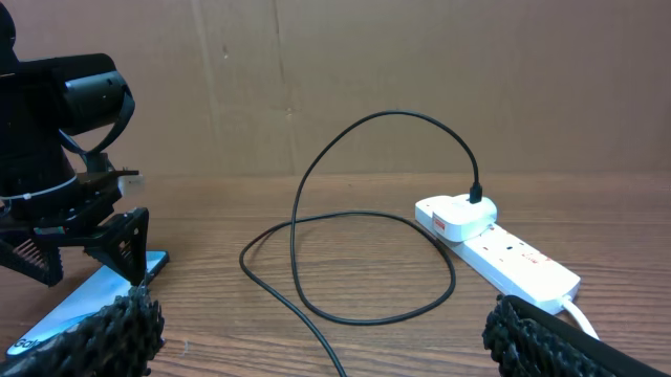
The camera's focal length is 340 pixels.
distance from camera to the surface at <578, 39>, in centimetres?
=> 50.3 cm
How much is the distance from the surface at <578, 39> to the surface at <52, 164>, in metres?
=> 0.680 m
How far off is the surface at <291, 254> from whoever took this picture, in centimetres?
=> 41.9 cm
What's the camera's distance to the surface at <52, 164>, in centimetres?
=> 30.2 cm
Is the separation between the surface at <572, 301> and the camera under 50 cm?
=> yep
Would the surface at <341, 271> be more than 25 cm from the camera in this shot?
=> yep
